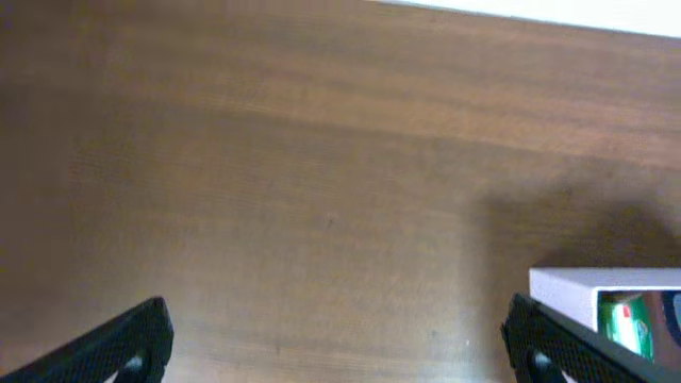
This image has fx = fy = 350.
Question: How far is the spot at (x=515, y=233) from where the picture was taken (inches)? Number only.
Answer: 14.6

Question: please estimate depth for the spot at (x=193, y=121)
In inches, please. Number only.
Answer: 14.8

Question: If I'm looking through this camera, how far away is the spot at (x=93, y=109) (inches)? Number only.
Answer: 14.8

